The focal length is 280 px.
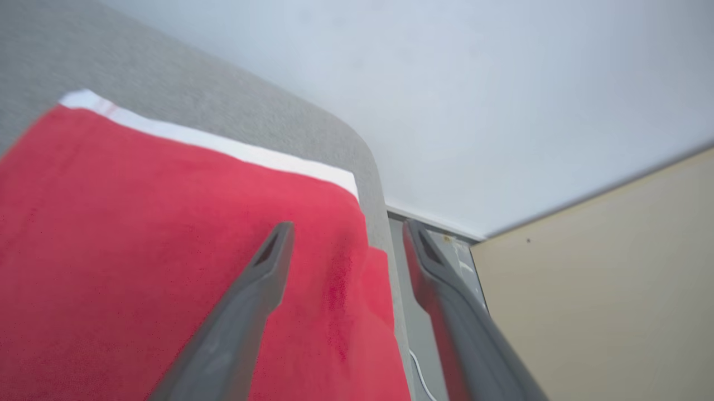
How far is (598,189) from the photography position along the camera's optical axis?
2.632 ft

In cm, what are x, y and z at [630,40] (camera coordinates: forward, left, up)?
(41.2, -44.0, 29.2)

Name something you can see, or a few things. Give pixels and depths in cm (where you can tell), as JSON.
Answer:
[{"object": "thin white cable", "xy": [419, 372]}, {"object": "beige flat panel", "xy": [602, 279], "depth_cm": 74.8}, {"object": "garment", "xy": [140, 250]}]

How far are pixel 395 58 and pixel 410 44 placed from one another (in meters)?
0.029

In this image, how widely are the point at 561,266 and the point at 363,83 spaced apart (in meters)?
0.820

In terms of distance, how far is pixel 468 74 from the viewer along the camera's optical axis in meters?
0.455

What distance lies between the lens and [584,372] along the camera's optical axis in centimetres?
72.7

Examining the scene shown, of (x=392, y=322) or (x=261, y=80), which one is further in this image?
(x=261, y=80)

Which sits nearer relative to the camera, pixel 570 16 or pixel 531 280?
pixel 570 16

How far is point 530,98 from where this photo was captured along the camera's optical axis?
503 millimetres

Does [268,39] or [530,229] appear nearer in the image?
[268,39]

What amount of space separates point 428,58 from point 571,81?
0.276 metres

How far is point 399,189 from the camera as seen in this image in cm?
70.9

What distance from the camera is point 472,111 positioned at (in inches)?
20.46

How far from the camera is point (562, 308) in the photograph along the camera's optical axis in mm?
805

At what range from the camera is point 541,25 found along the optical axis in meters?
0.391

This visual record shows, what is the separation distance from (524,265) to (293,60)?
3.027ft

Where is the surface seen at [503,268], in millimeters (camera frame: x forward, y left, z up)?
(967, -521, -167)
